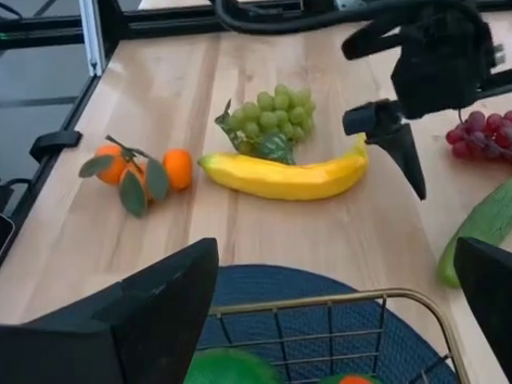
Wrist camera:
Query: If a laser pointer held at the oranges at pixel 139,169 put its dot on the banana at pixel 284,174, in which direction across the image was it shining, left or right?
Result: right
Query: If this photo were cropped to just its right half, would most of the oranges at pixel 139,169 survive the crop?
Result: no
